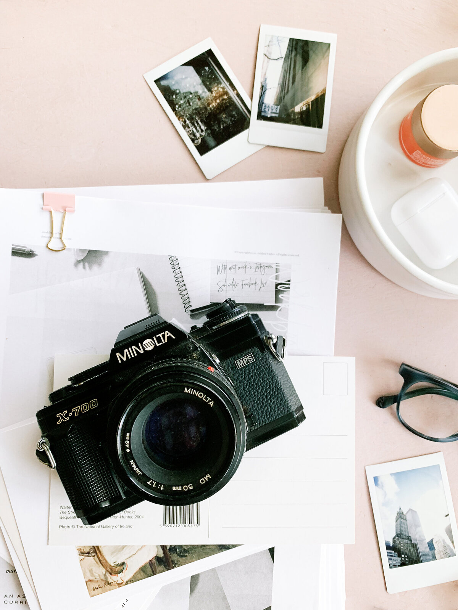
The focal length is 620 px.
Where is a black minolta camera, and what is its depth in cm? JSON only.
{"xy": [168, 412], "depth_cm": 33.5}
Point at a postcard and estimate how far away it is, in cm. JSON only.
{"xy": [252, 481], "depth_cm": 38.2}
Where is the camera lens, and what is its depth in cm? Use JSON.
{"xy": [176, 433], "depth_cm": 33.7}
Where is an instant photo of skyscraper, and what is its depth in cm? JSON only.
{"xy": [292, 88], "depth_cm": 39.0}
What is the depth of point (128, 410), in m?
0.316
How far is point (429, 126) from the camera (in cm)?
34.6
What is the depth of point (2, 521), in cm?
37.7
